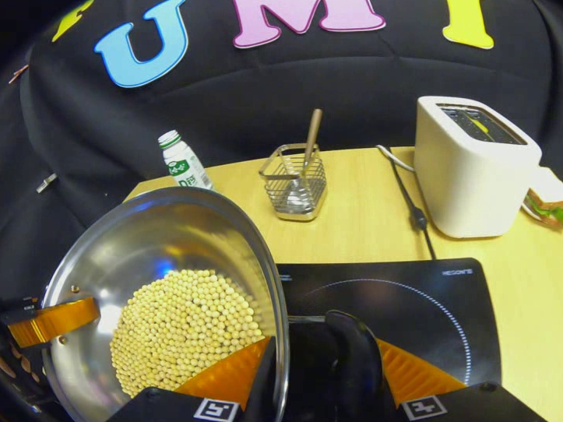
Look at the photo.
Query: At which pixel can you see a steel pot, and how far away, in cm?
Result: (143, 240), 22.1cm
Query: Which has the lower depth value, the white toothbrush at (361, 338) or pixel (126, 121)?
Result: No white toothbrush in view
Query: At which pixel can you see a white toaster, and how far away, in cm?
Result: (472, 167), 21.0cm
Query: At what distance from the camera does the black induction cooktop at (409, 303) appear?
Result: 20.7cm
